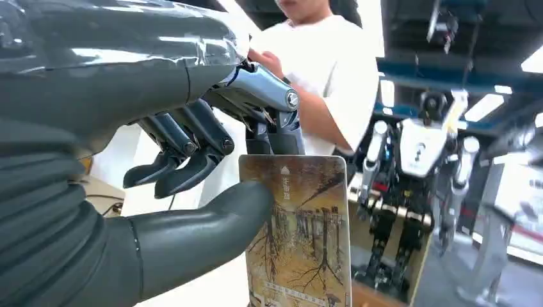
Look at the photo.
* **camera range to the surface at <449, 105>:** 5.3 ft
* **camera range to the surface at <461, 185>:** 4.9 ft
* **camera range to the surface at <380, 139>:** 5.7 ft
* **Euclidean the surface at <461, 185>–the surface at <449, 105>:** 1.5 ft
